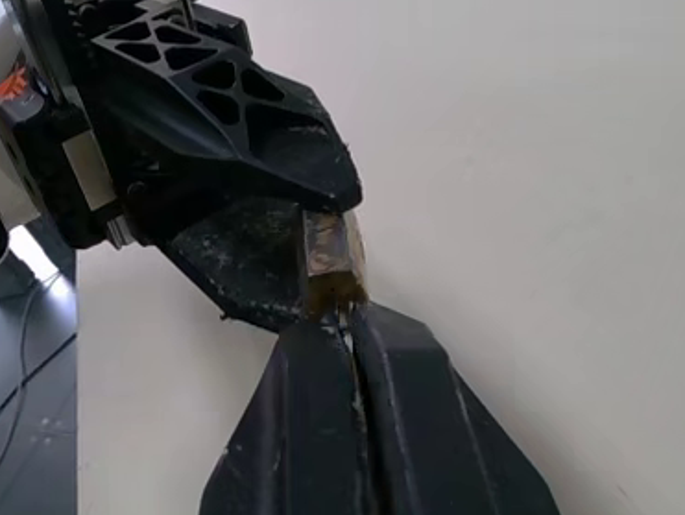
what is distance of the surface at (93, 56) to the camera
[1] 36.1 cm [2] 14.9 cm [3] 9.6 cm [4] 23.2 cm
2
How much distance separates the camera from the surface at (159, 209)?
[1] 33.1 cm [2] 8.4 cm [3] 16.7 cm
3
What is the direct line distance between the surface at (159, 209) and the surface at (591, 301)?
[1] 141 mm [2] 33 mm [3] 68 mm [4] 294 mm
1
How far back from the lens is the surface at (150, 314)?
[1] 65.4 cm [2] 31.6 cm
2
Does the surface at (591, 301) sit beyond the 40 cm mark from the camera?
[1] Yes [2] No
2
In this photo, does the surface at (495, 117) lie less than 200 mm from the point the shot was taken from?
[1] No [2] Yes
1
